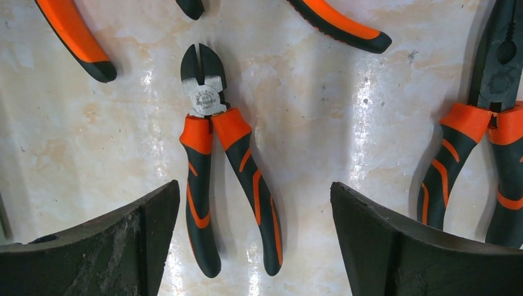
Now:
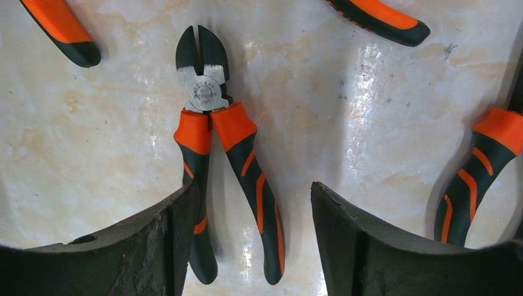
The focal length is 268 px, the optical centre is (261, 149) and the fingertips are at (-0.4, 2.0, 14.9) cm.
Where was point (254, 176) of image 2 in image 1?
[250, 172]
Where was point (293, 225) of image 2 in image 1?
[289, 219]
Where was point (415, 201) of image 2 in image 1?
[398, 191]
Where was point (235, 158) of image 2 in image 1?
[233, 156]
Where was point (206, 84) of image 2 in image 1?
[206, 92]
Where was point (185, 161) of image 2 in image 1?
[190, 161]
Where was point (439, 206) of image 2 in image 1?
[419, 195]
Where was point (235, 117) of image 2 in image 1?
[232, 119]
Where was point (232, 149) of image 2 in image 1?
[230, 148]
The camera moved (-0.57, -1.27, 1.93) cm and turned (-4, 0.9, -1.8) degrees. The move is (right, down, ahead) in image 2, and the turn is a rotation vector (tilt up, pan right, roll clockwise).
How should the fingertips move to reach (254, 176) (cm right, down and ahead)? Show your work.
In image 1: (250, 172)
Lens distortion: small
Without the rotation = (250, 172) rotated by (4, -0.9, 1.8) degrees = (245, 153)
Shift in y = 153 - 176 = -23 px
Pixels from centre = 153 - 149 = 4 px
Depth = (focal length * move down - pixels from centre * move ahead) / shift = (268 * (-1.27) - 4 * 1.93) / (-23) = (-340.36 - 7.72) / (-23) = -348.08 / (-23) = 15.1 cm
Right of the camera = (x - centre x) * depth / focal length = (254 - 261) * 15.1 / 268 = -0.4 cm
Down from the camera = (y - centre y) * depth / focal length = (176 - 149) * 15.1 / 268 = 1.5 cm
Offset = (right, down, depth) - fingertips = (-0.4, 1.5, 15.1) - (-0.4, 2.0, 14.9) = (0.0, -0.5, 0.2) cm
Is that point where the fingertips would close? maybe
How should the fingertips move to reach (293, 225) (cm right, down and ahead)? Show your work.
In image 1: (289, 219)
Lens distortion: small
Without the rotation = (289, 219) rotated by (4, -0.9, 1.8) degrees = (282, 200)
Shift in y = 200 - 225 = -25 px
Pixels from centre = 200 - 149 = 51 px
Depth = (focal length * move down - pixels from centre * move ahead) / shift = (268 * (-1.27) - 51 * 1.93) / (-25) = (-340.36 - 98.43) / (-25) = -438.79 / (-25) = 17.6 cm
Right of the camera = (x - centre x) * depth / focal length = (293 - 261) * 17.6 / 268 = 2.1 cm
Down from the camera = (y - centre y) * depth / focal length = (225 - 149) * 17.6 / 268 = 5.0 cm
Offset = (right, down, depth) - fingertips = (2.1, 5.0, 17.6) - (-0.4, 2.0, 14.9) = (2.5, 3.0, 2.7) cm
Is that point where the fingertips would close? no
